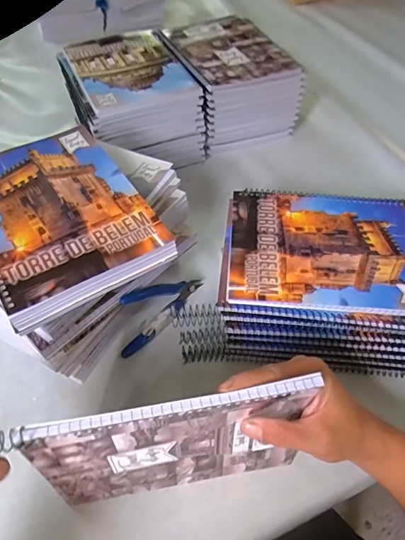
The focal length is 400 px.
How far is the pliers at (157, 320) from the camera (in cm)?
42.8
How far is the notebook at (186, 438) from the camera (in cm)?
30.3
